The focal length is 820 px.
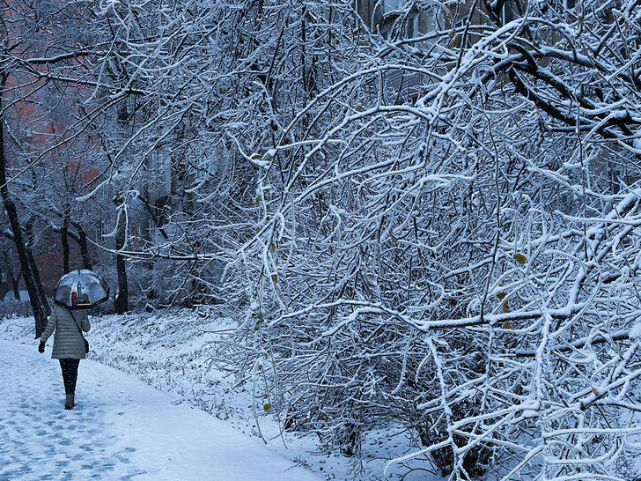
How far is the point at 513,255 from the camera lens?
3.79 meters

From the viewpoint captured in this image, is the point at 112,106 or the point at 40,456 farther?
the point at 40,456

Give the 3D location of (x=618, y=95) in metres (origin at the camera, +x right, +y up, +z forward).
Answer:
(1.62, 0.78, 4.44)

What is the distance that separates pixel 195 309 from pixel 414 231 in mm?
5258

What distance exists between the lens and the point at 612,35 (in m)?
5.02

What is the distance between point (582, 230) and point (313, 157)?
295 centimetres

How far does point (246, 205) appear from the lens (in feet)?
27.9

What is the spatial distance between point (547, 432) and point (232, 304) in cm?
700

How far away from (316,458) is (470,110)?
548 centimetres

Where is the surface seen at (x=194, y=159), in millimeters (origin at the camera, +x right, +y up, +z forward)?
(-1269, 810, 8344)

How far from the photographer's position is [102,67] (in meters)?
6.61

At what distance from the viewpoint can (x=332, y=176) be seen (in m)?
4.17

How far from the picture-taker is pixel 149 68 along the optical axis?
20.9 ft

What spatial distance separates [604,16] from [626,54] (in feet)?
5.01

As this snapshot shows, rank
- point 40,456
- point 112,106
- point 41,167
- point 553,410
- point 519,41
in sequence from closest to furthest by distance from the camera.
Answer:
point 553,410, point 519,41, point 112,106, point 40,456, point 41,167

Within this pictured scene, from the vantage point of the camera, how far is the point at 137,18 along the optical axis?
717 centimetres

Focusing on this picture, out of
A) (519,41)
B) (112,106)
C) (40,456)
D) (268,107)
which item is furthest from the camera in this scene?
(40,456)

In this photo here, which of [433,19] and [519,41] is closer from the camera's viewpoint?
[519,41]

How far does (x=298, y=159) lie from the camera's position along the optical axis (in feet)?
20.0

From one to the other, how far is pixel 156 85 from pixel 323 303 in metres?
2.86

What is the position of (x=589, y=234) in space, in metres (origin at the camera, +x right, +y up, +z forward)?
(1.10, 0.02, 3.35)

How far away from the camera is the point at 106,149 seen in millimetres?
6654

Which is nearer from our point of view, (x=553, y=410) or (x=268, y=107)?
(x=553, y=410)
